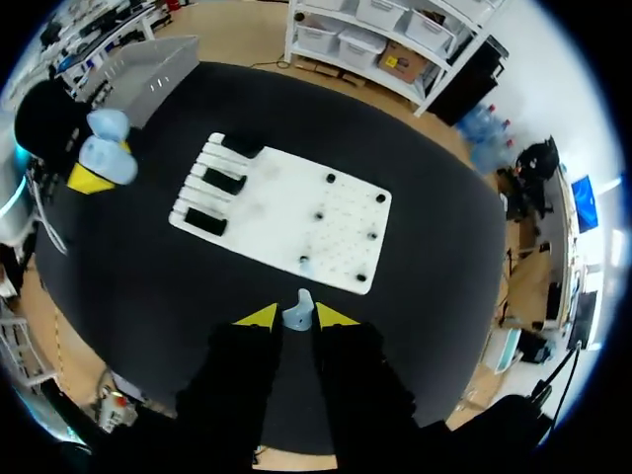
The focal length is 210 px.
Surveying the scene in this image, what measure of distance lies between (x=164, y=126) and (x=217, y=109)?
0.107 metres

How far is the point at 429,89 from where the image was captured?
1.196m

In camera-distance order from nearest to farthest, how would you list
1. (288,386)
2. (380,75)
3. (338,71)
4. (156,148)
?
(288,386) < (156,148) < (380,75) < (338,71)

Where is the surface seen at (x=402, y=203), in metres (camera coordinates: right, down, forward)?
(0.156, -0.042, 0.304)

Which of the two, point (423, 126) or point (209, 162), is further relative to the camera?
point (423, 126)

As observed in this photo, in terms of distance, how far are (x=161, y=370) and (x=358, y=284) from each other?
339mm

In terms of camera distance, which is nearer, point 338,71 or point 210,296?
point 210,296

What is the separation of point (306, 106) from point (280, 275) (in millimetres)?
283

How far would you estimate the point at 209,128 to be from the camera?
0.957 feet

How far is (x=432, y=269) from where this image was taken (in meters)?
0.291

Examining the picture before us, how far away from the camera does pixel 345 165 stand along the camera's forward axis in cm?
30.4

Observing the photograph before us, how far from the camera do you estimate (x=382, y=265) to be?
11.13 inches

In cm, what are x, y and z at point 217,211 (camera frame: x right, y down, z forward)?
(-11.6, -2.5, 26.4)

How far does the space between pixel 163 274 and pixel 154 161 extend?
0.187m

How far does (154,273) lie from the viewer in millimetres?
243

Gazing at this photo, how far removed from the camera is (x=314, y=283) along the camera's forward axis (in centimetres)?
26.8

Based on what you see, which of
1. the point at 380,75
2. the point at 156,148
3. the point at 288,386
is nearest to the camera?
the point at 288,386

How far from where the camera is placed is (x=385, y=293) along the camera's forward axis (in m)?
0.276

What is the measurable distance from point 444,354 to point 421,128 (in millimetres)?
1580

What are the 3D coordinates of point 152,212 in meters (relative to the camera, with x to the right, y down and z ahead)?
(-0.230, -0.027, 0.257)

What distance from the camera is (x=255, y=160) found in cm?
28.3

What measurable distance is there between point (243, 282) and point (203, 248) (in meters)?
0.071

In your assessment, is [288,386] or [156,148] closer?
[288,386]
